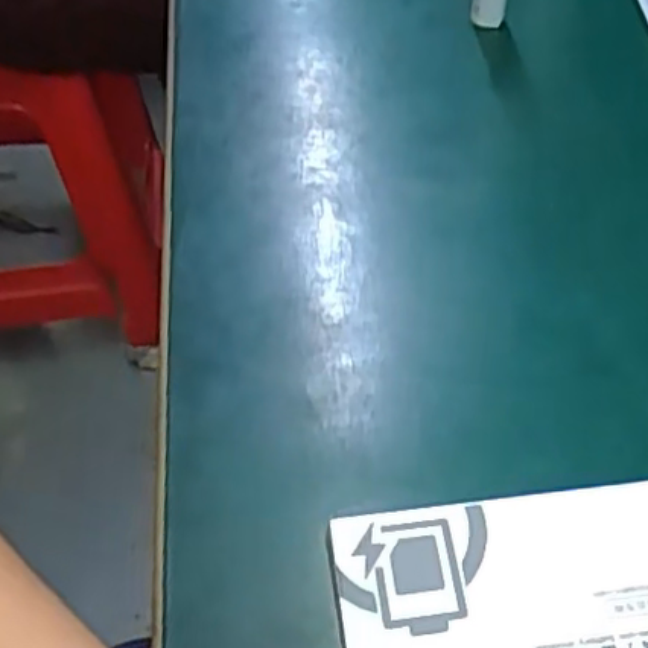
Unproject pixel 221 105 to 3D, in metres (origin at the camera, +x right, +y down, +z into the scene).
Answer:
(-0.057, -0.122, 0.557)

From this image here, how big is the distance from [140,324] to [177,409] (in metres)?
0.905

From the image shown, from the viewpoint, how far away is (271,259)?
0.473 metres

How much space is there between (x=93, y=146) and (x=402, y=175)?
25.64 inches

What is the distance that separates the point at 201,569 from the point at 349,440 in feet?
0.275

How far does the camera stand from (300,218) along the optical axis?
49.1cm

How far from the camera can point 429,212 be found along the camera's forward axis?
1.612ft

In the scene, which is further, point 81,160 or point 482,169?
point 81,160

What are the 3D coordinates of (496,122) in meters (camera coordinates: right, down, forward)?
(0.101, -0.114, 0.539)

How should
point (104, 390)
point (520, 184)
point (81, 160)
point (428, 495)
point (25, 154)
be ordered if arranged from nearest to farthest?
point (428, 495), point (520, 184), point (81, 160), point (104, 390), point (25, 154)

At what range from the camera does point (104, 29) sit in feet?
3.061

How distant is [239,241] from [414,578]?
0.699 ft

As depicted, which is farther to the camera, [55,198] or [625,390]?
[55,198]

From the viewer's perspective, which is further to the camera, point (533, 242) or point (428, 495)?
point (533, 242)

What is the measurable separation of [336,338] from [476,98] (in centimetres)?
19.9

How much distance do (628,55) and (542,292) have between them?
21.6 cm

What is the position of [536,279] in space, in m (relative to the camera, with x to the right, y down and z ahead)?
(0.107, -0.022, 0.458)

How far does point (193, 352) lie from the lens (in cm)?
43.4

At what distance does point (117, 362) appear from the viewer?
132.7 cm

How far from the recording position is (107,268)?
48.80 inches

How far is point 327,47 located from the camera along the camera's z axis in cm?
58.2

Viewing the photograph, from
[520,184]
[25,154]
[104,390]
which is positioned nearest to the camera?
[520,184]

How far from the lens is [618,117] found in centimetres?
54.3
